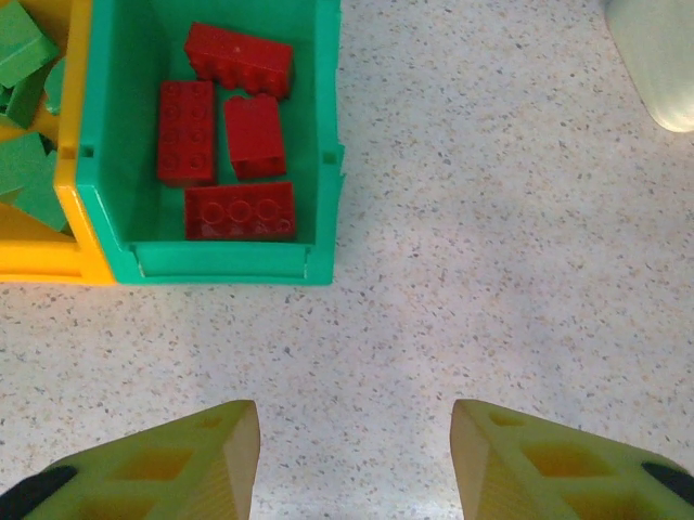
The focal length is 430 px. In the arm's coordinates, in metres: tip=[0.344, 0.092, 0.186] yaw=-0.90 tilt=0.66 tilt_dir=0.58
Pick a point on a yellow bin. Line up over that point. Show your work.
Yellow bin: pixel (37, 254)
Going straight down, the gripper lands at: (334, 374)
Gap right in the picture ≈ -0.158 m
Gap up in the picture ≈ 0.067 m
Picture right, in the arm's axes = (cos(yaw), sin(yaw)) = (cos(-0.90), sin(-0.90)) = (0.622, -0.783)
Picture up, in the arm's axes = (-sin(yaw), cos(yaw)) = (0.783, 0.622)
Move = gap right × picture right + gap up × picture up = -0.158 × (0.622, -0.783) + 0.067 × (0.783, 0.622) = (-0.046, 0.165) m
New position = tip + move = (0.344, 0.092) + (-0.046, 0.165) = (0.298, 0.257) m
Length of the move = √((-0.046)² + 0.165²) = 0.171 m
Lined up already (within 0.02 m)? 0.171 ≥ 0.02, so no
